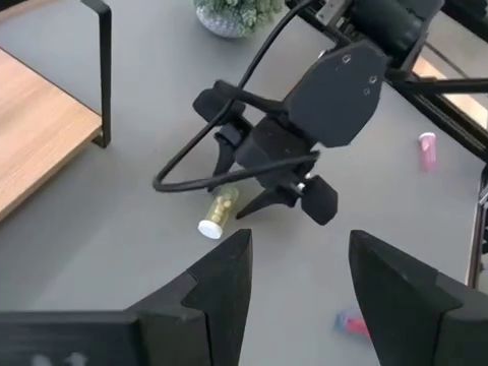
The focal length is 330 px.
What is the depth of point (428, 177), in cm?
56.7
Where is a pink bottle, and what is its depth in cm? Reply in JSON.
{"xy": [428, 137], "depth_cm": 59.0}
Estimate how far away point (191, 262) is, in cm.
35.1
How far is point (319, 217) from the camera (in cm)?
34.4
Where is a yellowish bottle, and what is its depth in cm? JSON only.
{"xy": [211, 225], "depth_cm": 35.9}
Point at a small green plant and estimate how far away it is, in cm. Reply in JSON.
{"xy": [254, 19], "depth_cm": 42.9}
